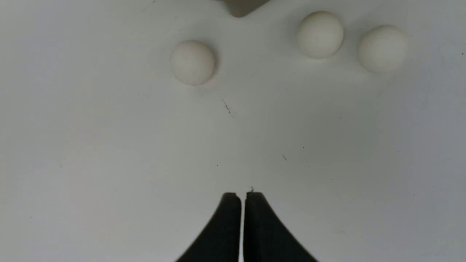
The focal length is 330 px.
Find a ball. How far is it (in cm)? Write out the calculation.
Position in the image: (321, 32)
Edges: (297, 34), (343, 34)
Size in the image = 343 - 297 = 46 px
Physical size: about 3.8 cm
Depth = focal length * physical size / size in the image = 330 * 3.8 / 46 = 27.3 cm
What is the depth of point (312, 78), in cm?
30.4
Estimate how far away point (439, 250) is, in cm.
26.2
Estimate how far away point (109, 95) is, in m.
0.325
